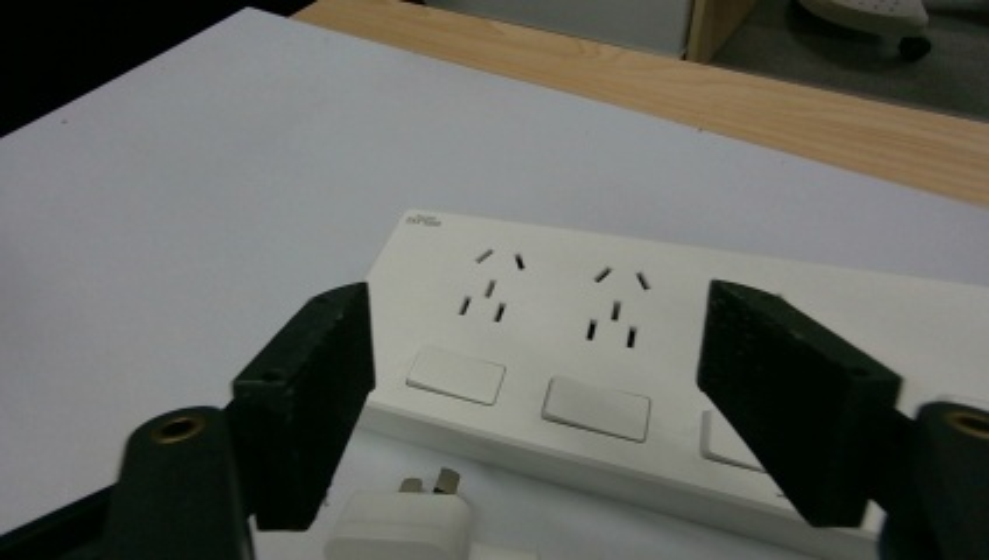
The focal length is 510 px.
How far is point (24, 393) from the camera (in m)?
0.21
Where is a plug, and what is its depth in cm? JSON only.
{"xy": [407, 523], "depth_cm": 12.4}
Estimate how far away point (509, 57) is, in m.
0.37
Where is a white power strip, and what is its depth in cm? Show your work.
Location: (539, 320)
Edges: (654, 506), (690, 247)
Size in the image = √((690 − 654)² + (506 − 247)²) = 261 px
Actual size ≈ 8.6 cm
Distance = focal length × actual size ÷ size in the image = 510 × 8.6 ÷ 261 = 16.8 cm
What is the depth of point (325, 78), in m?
0.34
